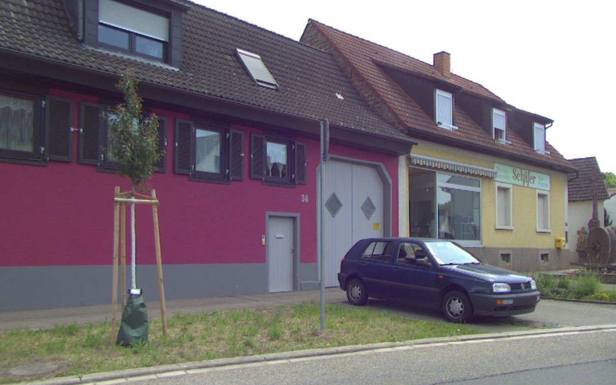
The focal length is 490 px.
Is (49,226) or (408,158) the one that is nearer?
(49,226)

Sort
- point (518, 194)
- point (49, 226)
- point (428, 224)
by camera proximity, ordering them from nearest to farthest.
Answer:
point (49, 226) → point (428, 224) → point (518, 194)

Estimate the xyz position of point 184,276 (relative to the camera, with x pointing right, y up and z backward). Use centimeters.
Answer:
(-282, -185, -1089)

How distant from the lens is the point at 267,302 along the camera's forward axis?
31.4 feet

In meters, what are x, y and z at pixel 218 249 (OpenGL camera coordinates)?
(-2.14, -1.31, -11.51)

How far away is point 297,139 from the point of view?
13.3 meters

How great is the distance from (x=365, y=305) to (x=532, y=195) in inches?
621

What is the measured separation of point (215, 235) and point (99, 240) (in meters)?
2.74

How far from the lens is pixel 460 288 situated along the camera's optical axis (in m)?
8.36

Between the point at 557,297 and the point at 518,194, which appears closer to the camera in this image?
the point at 557,297

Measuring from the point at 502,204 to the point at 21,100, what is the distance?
712 inches

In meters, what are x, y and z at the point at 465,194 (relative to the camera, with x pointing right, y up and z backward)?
(6.67, -0.09, -21.00)

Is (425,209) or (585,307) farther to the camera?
(425,209)

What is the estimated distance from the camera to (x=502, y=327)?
7597mm

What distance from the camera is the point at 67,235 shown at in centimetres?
930

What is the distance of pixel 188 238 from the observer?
11.0 metres

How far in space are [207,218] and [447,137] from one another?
1004cm

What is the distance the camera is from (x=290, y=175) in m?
13.2

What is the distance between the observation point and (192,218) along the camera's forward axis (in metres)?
11.1

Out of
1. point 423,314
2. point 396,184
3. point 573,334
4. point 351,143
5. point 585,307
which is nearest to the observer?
point 573,334

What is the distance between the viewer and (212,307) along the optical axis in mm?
8806

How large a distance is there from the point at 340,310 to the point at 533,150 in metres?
16.9

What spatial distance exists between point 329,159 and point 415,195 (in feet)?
31.3
